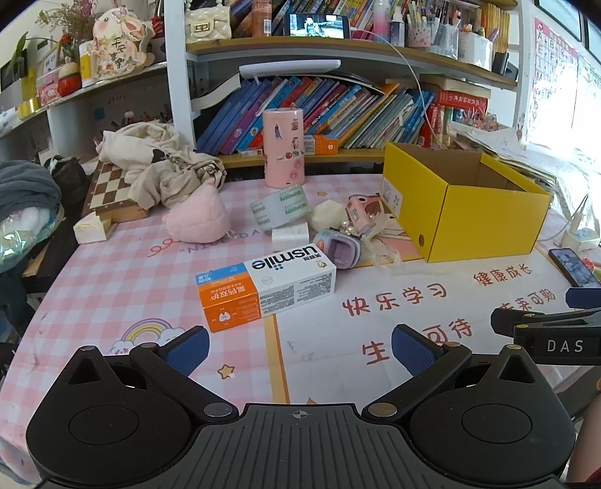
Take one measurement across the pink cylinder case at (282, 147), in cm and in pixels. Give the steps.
Actual span ≈ 8.2 cm
Opposite edges: (263, 148), (304, 147)
Span in the image = √((304 - 263)² + (148 - 147)²) = 41 px
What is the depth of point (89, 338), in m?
0.26
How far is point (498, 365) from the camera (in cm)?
6.8
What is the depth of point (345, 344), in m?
0.27
